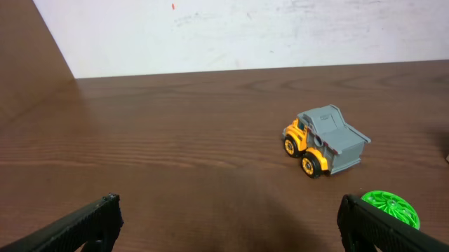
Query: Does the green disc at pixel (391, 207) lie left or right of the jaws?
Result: right
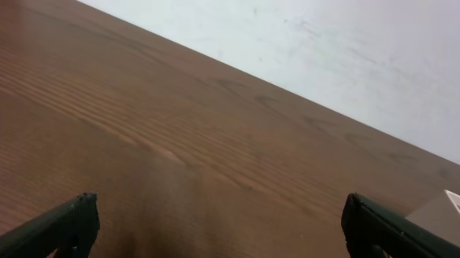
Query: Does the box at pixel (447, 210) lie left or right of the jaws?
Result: right
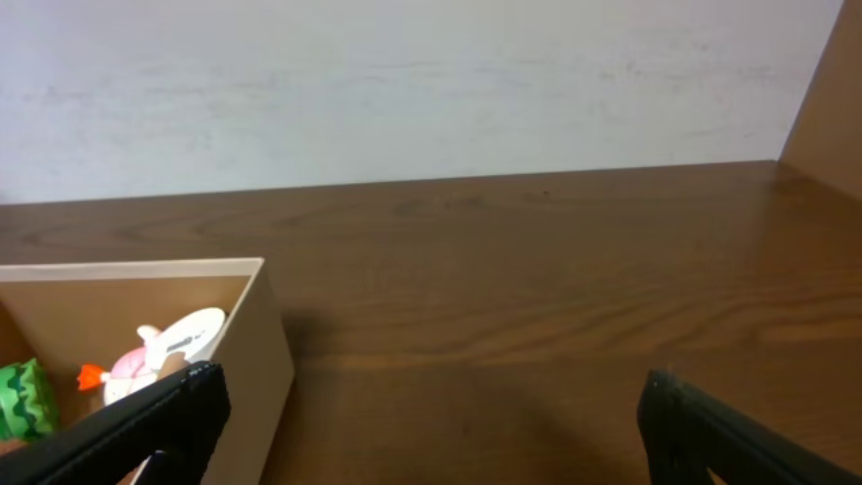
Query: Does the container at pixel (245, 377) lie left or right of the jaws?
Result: left
